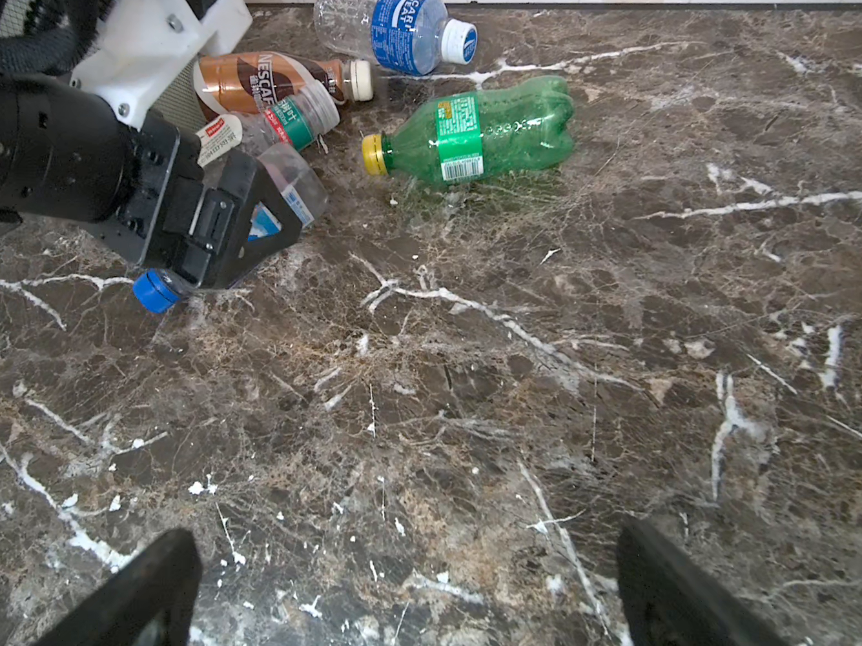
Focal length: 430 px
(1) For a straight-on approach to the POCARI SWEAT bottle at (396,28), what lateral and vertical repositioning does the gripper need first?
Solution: left by 0.2in, up by 4.6in
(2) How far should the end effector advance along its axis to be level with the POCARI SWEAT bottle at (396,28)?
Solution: about 15.1in
